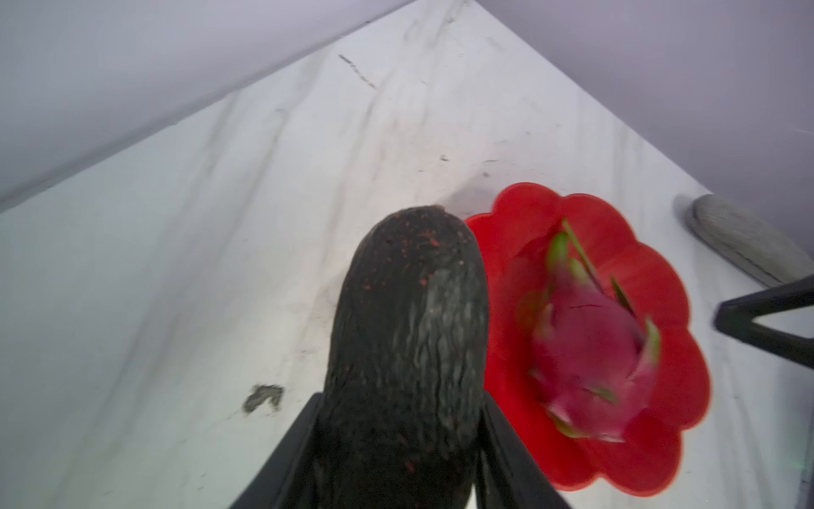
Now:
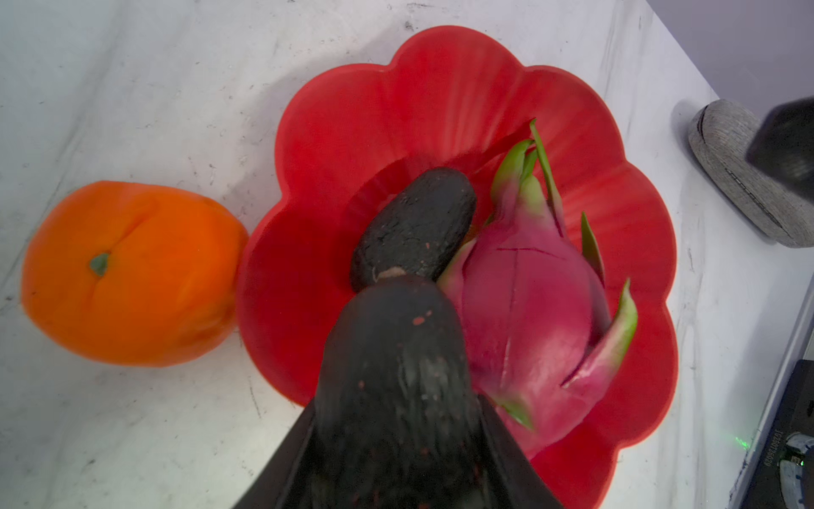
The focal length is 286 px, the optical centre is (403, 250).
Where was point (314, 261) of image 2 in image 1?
hidden
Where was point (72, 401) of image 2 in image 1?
hidden
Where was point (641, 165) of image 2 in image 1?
[653, 243]
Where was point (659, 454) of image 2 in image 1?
[722, 467]
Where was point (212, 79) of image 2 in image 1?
hidden
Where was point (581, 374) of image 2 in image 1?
[637, 371]
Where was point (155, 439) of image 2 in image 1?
hidden
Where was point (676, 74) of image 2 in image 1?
[669, 178]
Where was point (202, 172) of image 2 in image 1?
hidden
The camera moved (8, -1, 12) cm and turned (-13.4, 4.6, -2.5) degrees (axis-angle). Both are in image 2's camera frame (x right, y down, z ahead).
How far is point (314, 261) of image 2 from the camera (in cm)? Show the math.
In image 1: hidden, so can't triangulate
Depth ≈ 15.3 cm
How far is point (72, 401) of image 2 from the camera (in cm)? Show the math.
In image 1: hidden, so can't triangulate
Depth ≈ 13.9 cm
